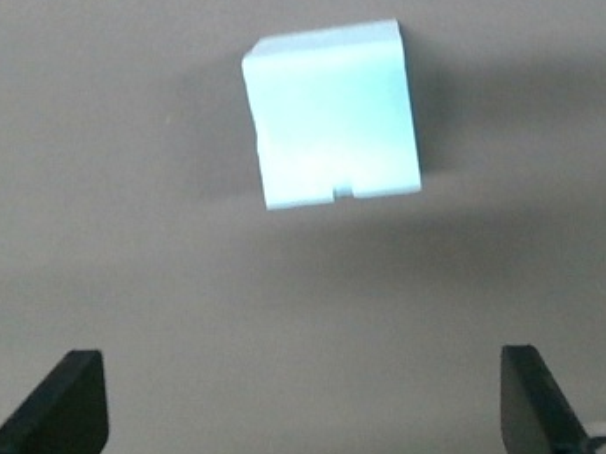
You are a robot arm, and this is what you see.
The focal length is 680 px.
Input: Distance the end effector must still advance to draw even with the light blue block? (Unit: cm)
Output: 9.2 cm
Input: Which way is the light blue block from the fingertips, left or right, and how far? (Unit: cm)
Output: 0.3 cm to the right
